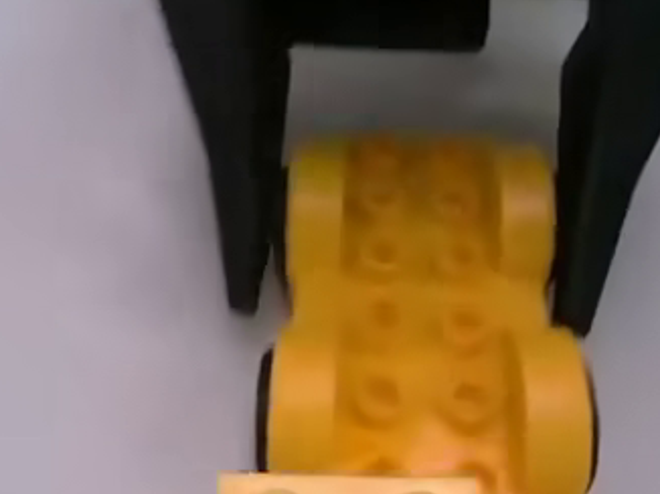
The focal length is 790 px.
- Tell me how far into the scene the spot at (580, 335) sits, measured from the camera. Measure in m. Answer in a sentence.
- The camera is 0.161 m from the spot at (580, 335).
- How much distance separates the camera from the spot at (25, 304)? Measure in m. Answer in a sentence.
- The depth is 0.184 m.
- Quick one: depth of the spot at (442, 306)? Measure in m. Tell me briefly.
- Somewhere near 0.157 m.
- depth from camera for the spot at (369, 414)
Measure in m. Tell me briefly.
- 0.141 m.
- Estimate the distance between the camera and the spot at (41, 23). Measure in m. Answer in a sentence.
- It's roughly 0.250 m from the lens.
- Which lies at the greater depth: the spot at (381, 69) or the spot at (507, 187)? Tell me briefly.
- Probably the spot at (381, 69).
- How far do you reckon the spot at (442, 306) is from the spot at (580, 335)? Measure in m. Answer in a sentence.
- It's about 0.030 m.
